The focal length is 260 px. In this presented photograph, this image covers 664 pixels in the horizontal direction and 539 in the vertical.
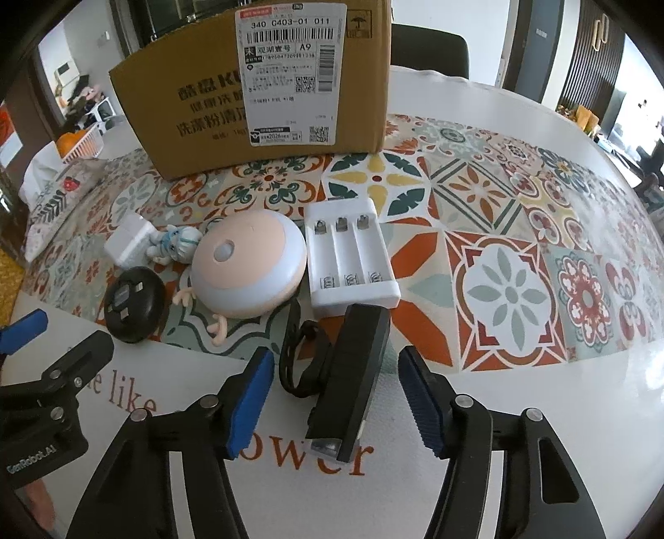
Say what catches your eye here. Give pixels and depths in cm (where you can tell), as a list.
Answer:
- round pink-and-white dome night light (249, 265): 12.3 cm
- looped black strap (316, 373): 10.4 cm
- round white bench (588, 401)
- open brown cardboard box (199, 108): 15.0 cm
- white three-slot battery charger (349, 253): 15.2 cm

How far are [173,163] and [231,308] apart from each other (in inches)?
7.37

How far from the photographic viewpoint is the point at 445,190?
0.611 feet

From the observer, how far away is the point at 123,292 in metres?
0.126

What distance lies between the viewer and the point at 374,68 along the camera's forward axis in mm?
133

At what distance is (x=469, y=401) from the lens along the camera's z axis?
0.228 ft

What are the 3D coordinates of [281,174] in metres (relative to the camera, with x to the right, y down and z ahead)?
(-0.047, -0.096, 0.205)

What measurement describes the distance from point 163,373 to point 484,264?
22.3cm

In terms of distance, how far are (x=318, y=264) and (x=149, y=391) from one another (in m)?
0.139

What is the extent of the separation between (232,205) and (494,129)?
0.340 meters

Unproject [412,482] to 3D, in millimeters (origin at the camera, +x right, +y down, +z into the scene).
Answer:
(39, 100, 97)

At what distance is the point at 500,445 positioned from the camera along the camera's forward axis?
0.185 ft

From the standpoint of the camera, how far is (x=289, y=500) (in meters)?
0.095

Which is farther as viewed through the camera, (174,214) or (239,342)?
(174,214)

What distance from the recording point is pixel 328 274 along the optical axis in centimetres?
14.5

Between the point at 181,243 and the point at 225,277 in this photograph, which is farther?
the point at 181,243

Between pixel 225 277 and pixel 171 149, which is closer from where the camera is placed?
pixel 225 277

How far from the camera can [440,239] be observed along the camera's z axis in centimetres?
16.3
